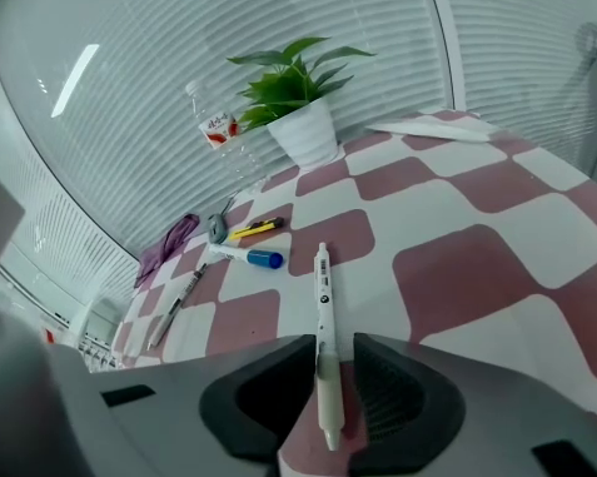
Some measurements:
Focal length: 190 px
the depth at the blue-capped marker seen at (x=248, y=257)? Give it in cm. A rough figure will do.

Roughly 20 centimeters

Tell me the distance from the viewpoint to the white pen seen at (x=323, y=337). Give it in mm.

Roughly 108 millimeters

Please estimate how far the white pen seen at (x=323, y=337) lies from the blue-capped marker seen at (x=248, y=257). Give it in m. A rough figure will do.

Roughly 0.13 meters

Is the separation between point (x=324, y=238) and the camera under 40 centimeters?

Yes

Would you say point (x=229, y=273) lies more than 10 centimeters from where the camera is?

Yes

